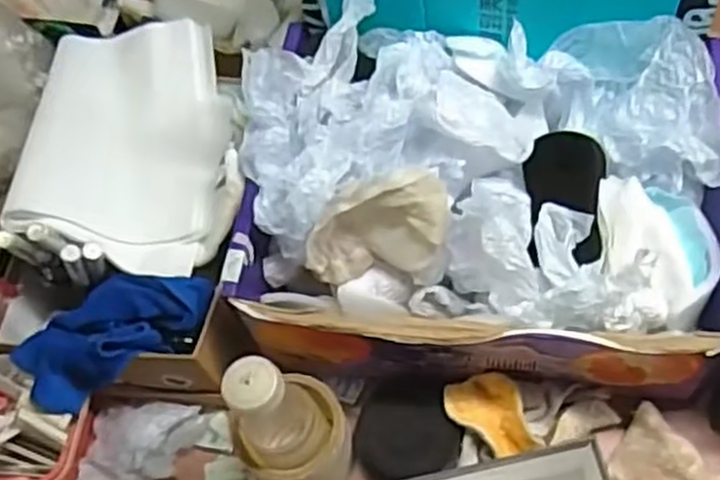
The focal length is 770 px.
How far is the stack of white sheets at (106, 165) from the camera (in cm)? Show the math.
Edges: (149, 22), (149, 276)
Physical span ≈ 22.5 cm
Apparent span = 276 - 22 = 254 px
Depth = focal length * physical span / apparent span = 770 * 22.5 / 254 = 68.2 cm
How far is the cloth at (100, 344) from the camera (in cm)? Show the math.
Edges: (30, 398), (207, 279)
Physical span ≈ 17.5 cm
Apparent span = sqrt((207 - 30)^2 + (398 - 279)^2) = 213 px
Depth = focal length * physical span / apparent span = 770 * 17.5 / 213 = 63.3 cm
